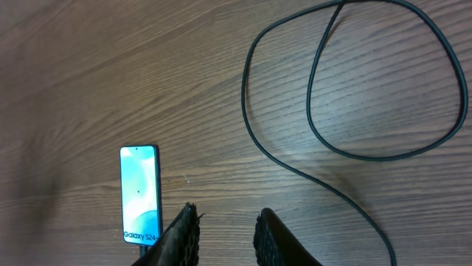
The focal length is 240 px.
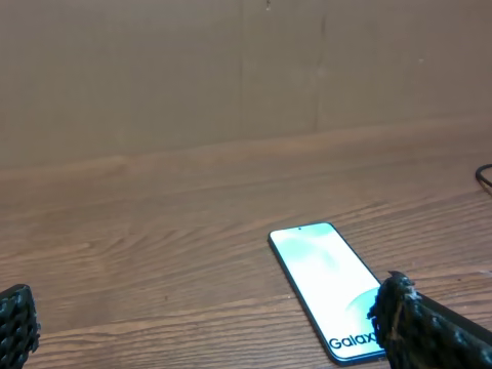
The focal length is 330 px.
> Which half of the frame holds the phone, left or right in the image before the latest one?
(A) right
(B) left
B
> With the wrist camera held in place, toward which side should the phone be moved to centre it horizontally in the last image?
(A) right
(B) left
B
